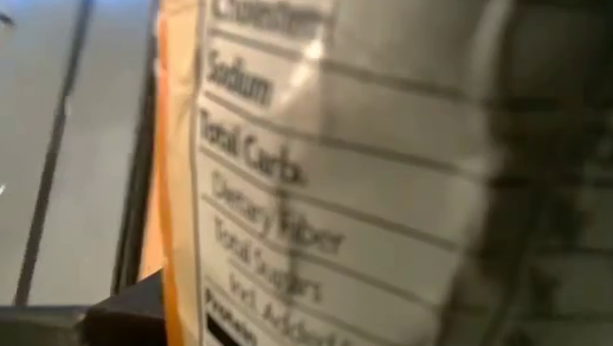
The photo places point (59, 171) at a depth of 1.73 meters.
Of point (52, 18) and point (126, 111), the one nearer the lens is point (126, 111).
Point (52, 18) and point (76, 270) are 1.47 meters apart.
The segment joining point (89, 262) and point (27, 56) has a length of 1.31 meters.
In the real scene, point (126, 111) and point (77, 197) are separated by 0.43 meters, point to point.
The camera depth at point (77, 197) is 1.65 meters.
